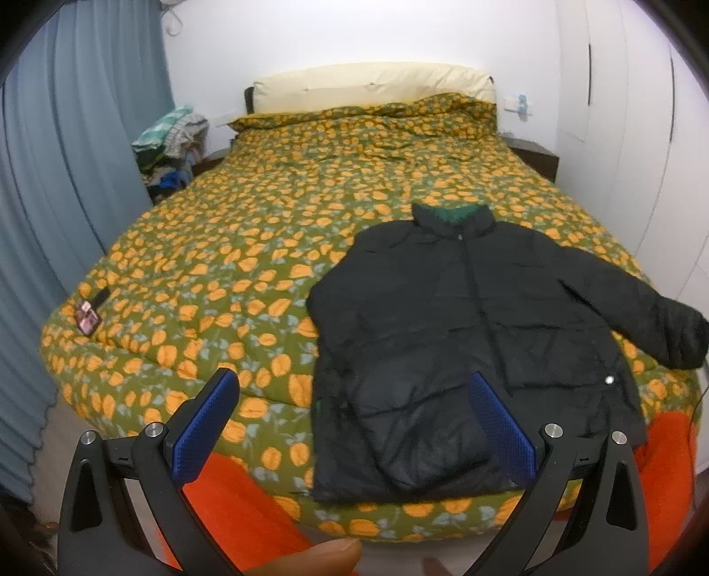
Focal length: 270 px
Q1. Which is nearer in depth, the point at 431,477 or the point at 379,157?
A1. The point at 431,477.

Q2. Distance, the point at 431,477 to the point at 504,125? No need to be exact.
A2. About 2123 mm.

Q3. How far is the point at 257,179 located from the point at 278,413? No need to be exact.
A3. About 985 mm.

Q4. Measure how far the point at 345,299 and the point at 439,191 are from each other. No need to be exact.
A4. About 575 mm.

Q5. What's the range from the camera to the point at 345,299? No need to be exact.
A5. About 402 mm.

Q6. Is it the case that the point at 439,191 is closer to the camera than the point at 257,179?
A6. Yes.

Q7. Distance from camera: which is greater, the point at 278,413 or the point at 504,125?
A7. The point at 504,125.

